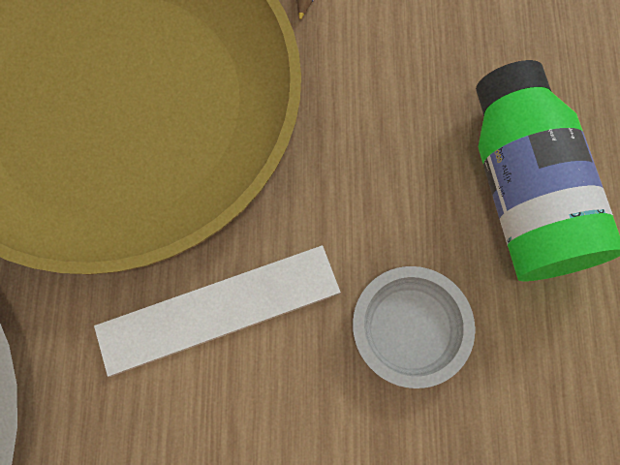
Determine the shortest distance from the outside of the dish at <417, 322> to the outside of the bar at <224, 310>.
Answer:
roughly 1.0 cm
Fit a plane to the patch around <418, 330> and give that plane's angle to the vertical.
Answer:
roughly 90°
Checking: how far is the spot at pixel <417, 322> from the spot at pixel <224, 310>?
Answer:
roughly 8.3 cm
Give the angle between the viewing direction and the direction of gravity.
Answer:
roughly 17°
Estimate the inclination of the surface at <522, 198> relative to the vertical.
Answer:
roughly 40°
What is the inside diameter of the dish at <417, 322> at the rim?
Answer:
roughly 4.1 cm
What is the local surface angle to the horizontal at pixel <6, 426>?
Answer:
roughly 19°
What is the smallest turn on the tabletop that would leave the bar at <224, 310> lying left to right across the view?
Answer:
roughly 20°
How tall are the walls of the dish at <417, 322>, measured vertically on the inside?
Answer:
roughly 0.9 cm
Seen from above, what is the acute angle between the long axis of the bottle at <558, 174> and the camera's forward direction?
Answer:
roughly 11°
